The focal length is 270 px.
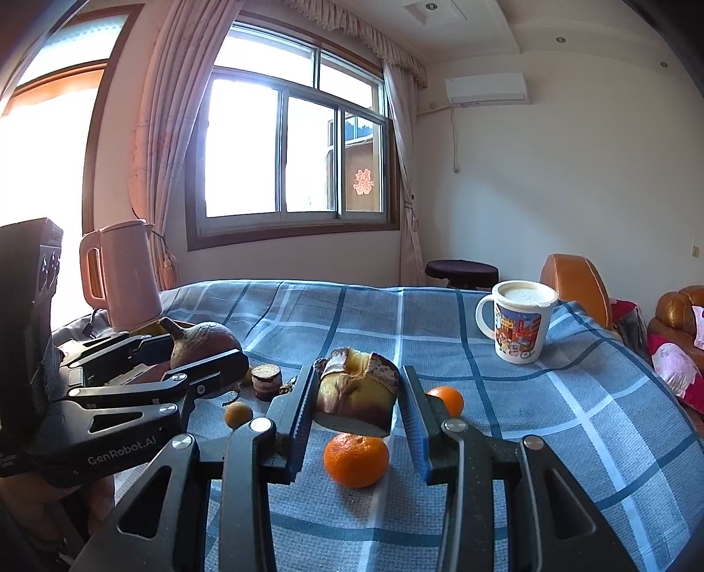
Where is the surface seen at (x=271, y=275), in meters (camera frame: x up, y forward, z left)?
(0.163, 1.522, 0.489)

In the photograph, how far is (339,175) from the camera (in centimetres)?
183.0

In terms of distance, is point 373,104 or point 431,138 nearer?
point 373,104

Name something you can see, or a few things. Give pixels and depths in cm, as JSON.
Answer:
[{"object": "lidded cartoon mug", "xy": [519, 324], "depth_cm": 30.0}, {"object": "pink kettle", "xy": [123, 277], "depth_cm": 40.2}]

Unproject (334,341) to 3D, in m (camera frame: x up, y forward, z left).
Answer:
(-0.057, 0.400, 0.030)

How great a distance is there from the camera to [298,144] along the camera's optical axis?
5.118 feet

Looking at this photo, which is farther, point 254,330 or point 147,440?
point 254,330

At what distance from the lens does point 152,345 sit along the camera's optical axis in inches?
5.63

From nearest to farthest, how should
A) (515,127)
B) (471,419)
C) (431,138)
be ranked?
(471,419)
(515,127)
(431,138)

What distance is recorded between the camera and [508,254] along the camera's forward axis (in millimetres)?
2081

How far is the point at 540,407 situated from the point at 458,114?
8.887 ft

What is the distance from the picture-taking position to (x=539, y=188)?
5.686ft

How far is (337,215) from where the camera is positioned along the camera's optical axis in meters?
1.939

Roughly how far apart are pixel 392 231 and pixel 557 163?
5.436 ft

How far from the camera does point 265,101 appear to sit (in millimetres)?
1279

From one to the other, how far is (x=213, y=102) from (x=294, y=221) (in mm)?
937

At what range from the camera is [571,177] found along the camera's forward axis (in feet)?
4.931

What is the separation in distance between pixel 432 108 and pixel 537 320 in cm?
271.8
